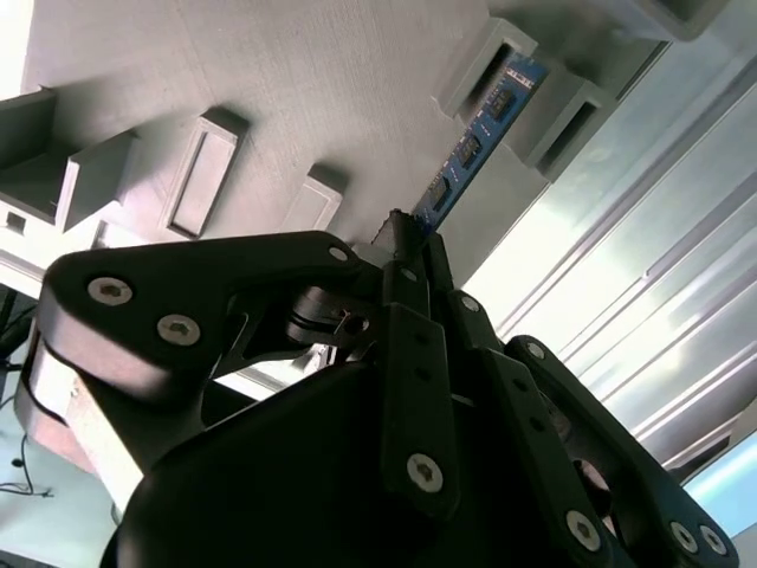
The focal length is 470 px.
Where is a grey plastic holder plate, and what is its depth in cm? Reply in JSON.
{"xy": [219, 130], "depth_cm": 18.2}
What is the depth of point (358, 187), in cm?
20.4
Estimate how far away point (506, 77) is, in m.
0.14
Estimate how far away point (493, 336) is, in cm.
12.2
